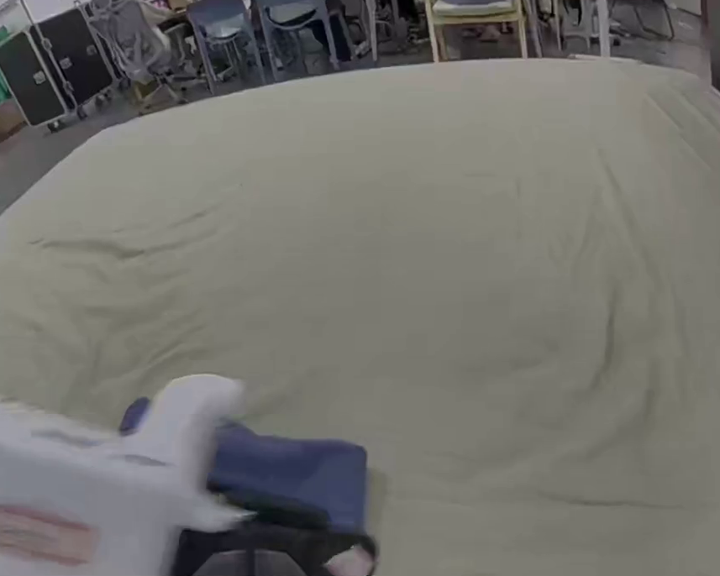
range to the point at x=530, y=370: 42.6 cm
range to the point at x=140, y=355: 53.1 cm
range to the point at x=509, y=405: 40.2 cm
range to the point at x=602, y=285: 49.8 cm
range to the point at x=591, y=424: 37.2 cm
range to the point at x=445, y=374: 44.1 cm
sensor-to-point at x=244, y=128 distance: 110.3 cm
